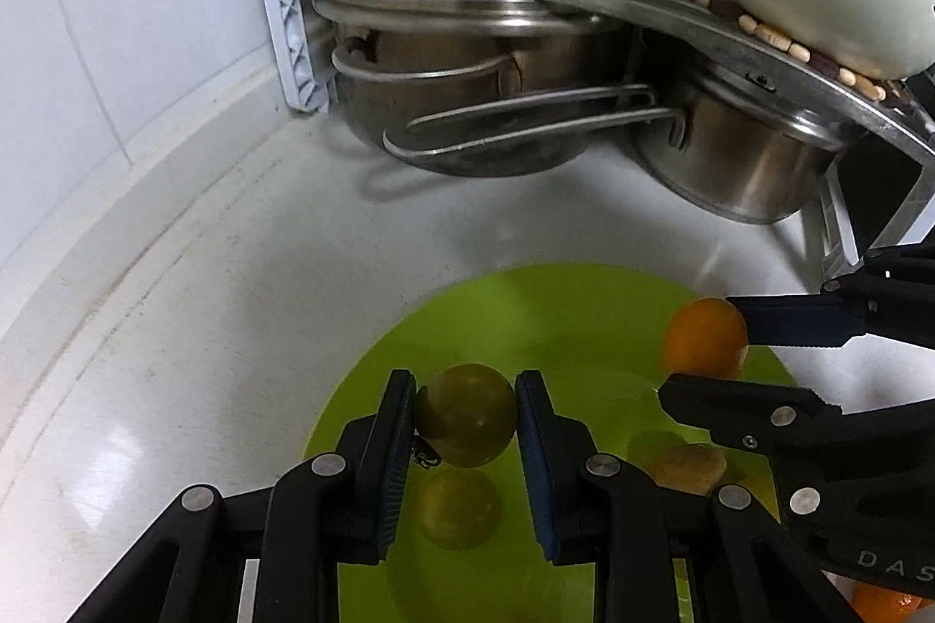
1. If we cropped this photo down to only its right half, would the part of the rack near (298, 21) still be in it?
no
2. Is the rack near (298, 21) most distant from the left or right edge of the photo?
right
